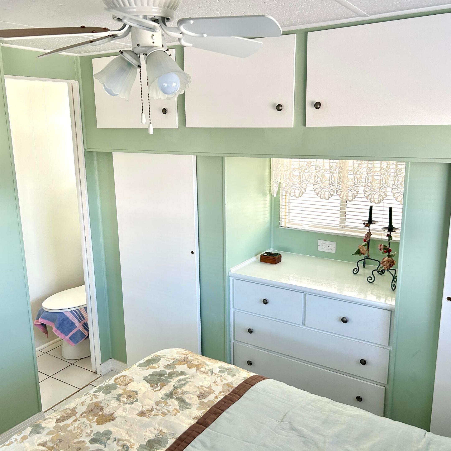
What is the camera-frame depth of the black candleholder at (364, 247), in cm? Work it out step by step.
Edges: (371, 223), (356, 274)
Actual span across the view ≈ 29.3 cm
Span in pixels = √((371 − 356)² + (274 − 223)²) = 53 px
Focal length ≈ 450 px
Distance = focal length × actual span / span in pixels = 450 × 29.3 / 53 = 248.8 cm
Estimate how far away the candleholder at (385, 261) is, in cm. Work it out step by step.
Edges: (390, 231), (372, 282)
Actual span across the view ≈ 27.4 cm
Span in pixels = √((390 − 372)² + (282 − 231)²) = 54 px
Distance = focal length × actual span / span in pixels = 450 × 27.4 / 54 = 228.3 cm
